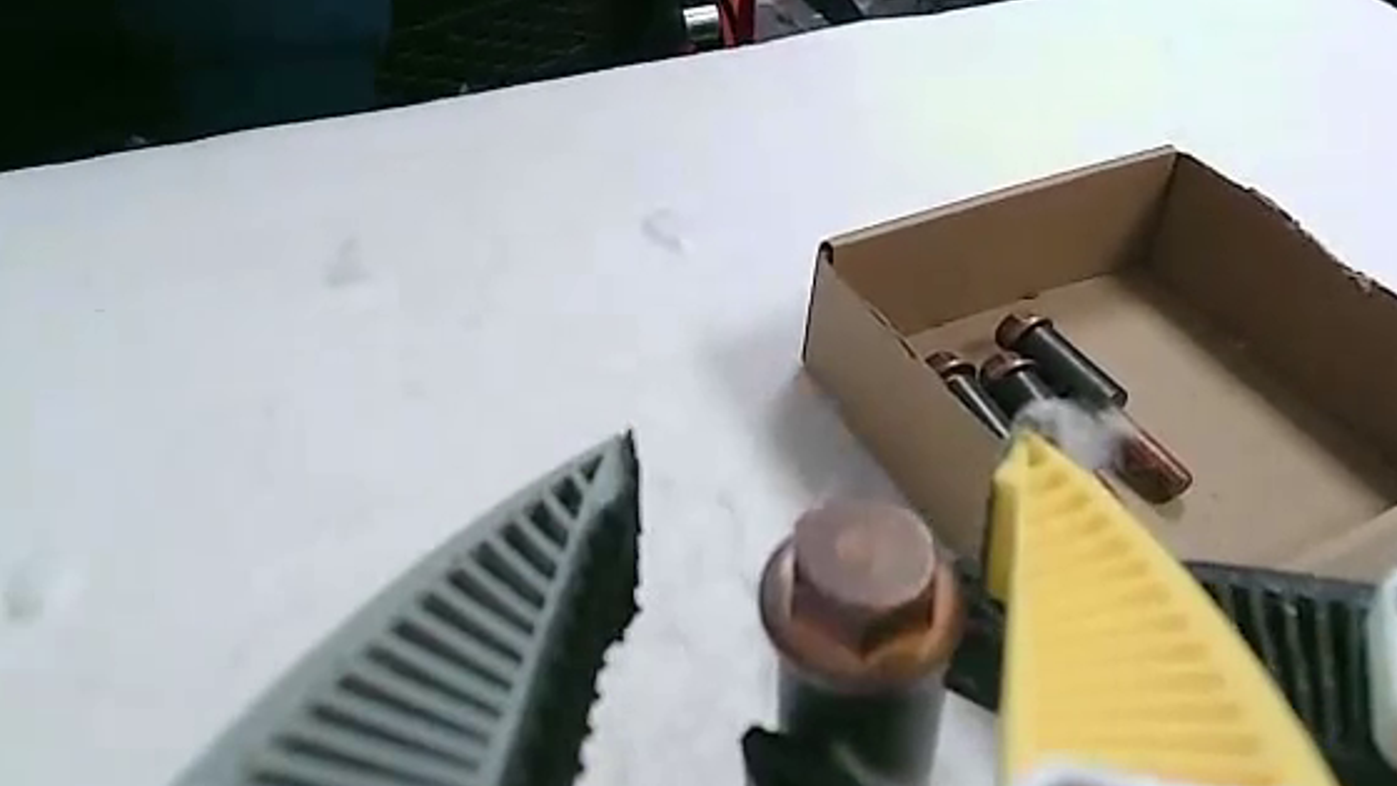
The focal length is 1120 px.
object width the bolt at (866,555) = 1.4 cm
